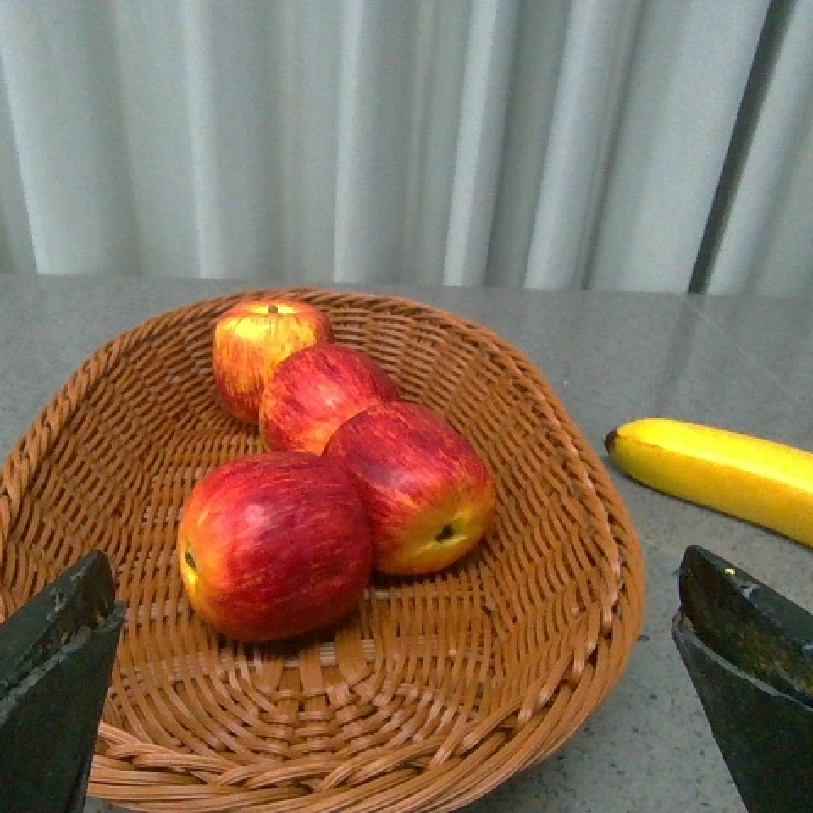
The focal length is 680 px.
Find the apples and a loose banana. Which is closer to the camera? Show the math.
Apples: pixel (278, 542), depth ≈ 22.9 cm
Loose banana: pixel (746, 483), depth ≈ 33.2 cm
Comparison: 22.9 < 33.2
Closer: apples
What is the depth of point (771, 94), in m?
0.562
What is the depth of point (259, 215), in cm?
65.0
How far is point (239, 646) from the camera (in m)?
0.256
